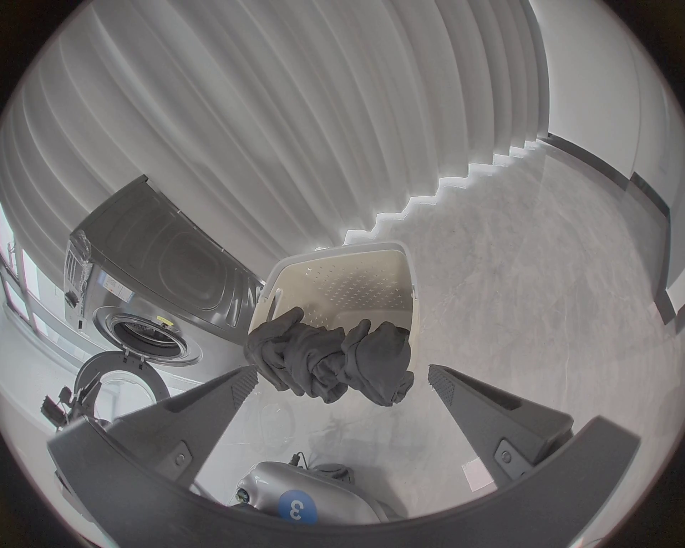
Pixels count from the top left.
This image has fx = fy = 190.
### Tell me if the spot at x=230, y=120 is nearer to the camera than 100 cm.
Yes

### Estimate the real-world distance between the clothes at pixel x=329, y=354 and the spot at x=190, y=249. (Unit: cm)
Roughly 62.1 cm

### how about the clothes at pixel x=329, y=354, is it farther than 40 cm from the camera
No

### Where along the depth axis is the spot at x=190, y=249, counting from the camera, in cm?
Roughly 55.3 cm

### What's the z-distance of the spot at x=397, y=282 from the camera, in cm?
Roughly 49.0 cm

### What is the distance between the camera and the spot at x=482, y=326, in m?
Roughly 0.490 m

